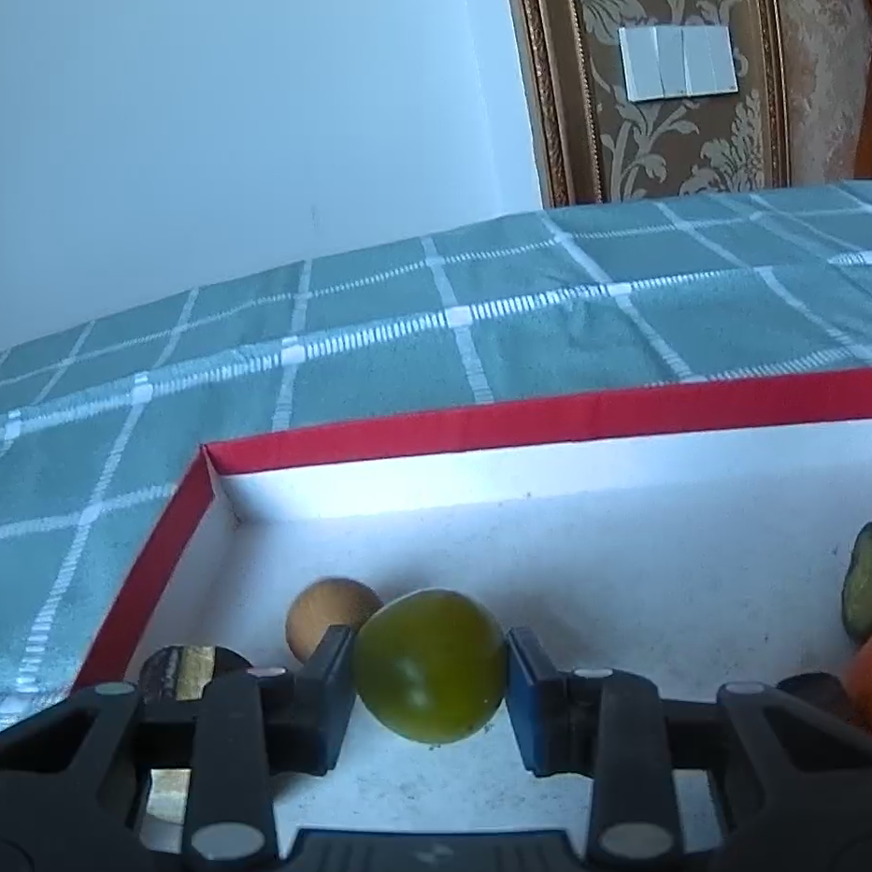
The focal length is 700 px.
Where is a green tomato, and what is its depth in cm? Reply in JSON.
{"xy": [430, 654], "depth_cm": 13.6}
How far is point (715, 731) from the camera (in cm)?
8.6
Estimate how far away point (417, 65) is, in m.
0.67
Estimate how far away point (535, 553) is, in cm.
21.3
